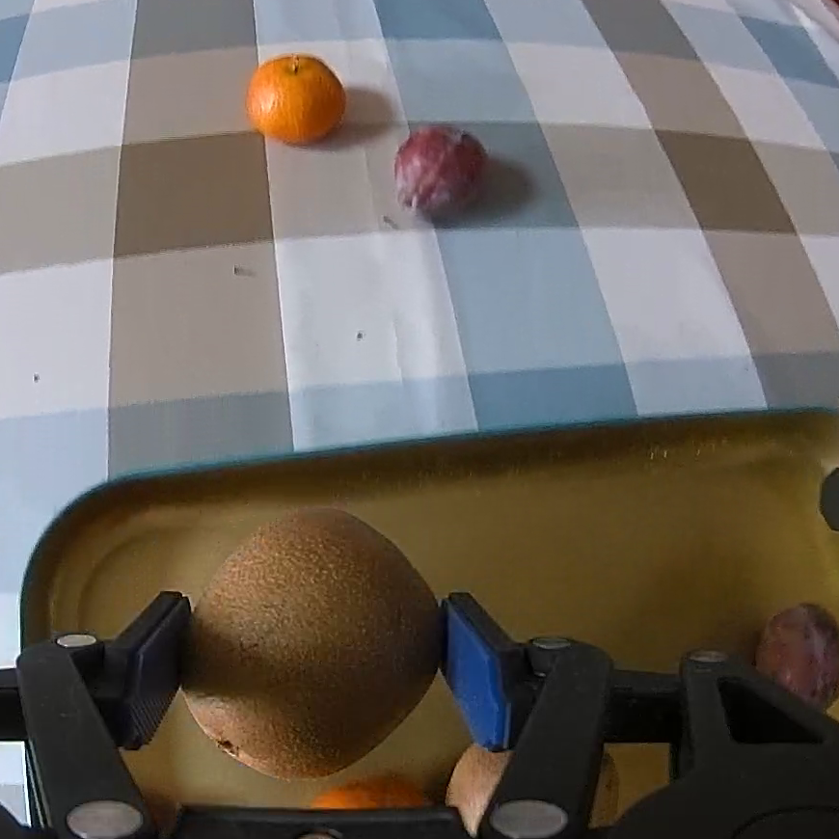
**If the two objects were actually the same size, which would look smaller in the image, the kiwi seen at (316, 632) or the plum seen at (798, 654)? Return JSON.**
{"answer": "the plum"}

**If only the left half of the picture were blacked out, would the plum seen at (798, 654) be mostly blacked out too? Return JSON.**
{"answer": "no"}

**Suppose someone at the camera is told the plum seen at (798, 654) is leftward of the kiwi seen at (316, 632). Were they told the truth? Return JSON.**
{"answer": "no"}

**If an editor dragged the two together until they overlapped, respecting occlusion by depth, which of the plum seen at (798, 654) or the kiwi seen at (316, 632) would get covered? Return JSON.**
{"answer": "the plum"}

